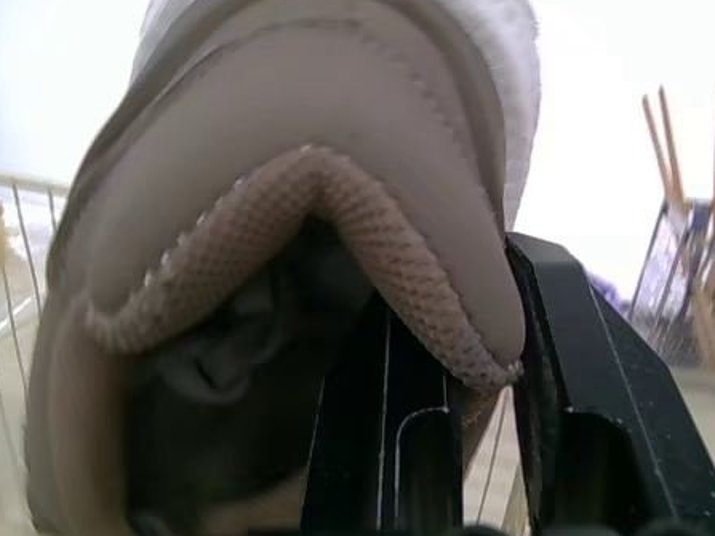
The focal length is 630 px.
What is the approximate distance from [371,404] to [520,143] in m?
0.053

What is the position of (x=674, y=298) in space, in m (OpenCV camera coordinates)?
(0.263, 0.026, 0.500)

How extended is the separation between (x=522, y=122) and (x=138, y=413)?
6.8 cm

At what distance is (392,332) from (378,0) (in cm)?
4.3

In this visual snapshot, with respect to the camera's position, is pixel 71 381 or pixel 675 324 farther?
pixel 675 324

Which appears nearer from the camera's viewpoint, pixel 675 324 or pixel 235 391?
pixel 235 391

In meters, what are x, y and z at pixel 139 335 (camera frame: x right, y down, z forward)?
(-0.021, 0.007, 0.064)

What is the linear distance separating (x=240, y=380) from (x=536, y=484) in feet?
0.110

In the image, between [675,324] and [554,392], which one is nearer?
[554,392]

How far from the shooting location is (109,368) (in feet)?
0.221

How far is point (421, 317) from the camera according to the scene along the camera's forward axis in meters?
0.062

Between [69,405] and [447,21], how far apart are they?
0.215 ft

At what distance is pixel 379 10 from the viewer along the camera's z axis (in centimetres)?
7.8

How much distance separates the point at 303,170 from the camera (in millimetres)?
58

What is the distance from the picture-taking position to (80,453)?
0.071 metres

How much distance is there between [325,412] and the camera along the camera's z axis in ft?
0.206

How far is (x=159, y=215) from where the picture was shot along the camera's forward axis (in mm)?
62

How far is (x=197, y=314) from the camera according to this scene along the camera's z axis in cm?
6.5

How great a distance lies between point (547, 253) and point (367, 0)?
40 millimetres

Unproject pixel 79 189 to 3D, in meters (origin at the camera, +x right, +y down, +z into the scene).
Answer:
(-0.034, -0.010, 0.078)

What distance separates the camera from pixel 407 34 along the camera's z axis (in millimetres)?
77
